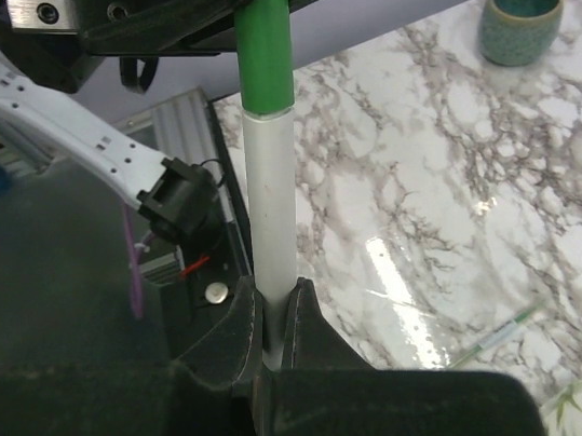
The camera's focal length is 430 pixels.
The real-world distance between the spot at (518, 319) and the green cap at (267, 48) is approximately 0.47 meters.
Between the spot at (518, 319) and the white pen at (271, 204), the more distant from the lens is the spot at (518, 319).
From the camera's viewpoint, the farther of the green cap at (267, 48) and the thin pen at (497, 334) is the thin pen.
